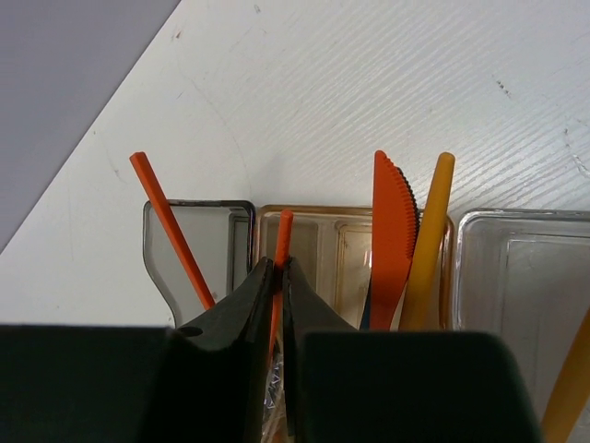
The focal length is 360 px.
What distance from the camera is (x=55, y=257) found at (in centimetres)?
40.2

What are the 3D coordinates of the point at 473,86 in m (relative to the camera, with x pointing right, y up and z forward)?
(0.084, 0.066, 0.168)

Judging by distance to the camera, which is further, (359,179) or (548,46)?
(359,179)

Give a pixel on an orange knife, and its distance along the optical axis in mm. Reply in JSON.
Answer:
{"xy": [391, 221], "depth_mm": 121}

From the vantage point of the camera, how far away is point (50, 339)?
33 millimetres

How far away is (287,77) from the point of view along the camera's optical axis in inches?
8.90

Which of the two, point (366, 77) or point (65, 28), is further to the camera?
point (65, 28)

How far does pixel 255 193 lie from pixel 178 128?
0.10 m

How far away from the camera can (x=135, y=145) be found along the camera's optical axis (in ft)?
1.03

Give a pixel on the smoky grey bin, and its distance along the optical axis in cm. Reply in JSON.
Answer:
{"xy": [198, 245], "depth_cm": 26.1}

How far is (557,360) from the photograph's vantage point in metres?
0.15

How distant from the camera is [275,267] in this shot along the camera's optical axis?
144 mm

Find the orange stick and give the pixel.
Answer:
(284,231)

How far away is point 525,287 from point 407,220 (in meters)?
0.08

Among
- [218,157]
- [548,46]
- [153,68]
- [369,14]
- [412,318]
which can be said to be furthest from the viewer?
[153,68]

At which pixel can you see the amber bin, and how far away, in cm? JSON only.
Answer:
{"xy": [336, 250], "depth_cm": 21.0}

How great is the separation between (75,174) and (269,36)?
0.27 meters

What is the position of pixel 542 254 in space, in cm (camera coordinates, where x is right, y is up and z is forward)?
(10.7, -1.2, 15.4)

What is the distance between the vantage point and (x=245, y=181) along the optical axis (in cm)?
24.6

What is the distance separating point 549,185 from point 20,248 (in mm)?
550

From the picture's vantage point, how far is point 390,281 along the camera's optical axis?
12.9 cm
